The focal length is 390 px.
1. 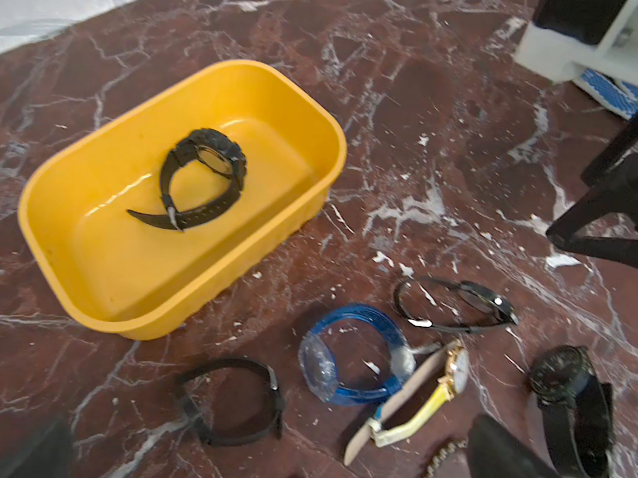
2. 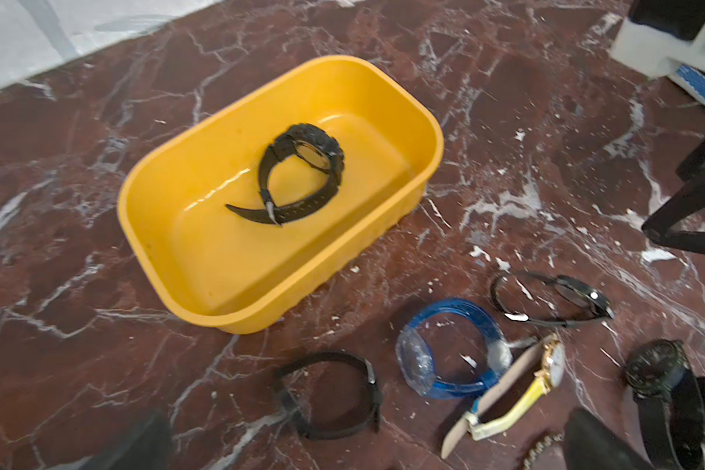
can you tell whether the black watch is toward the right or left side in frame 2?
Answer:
right
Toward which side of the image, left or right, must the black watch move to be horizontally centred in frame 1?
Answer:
left
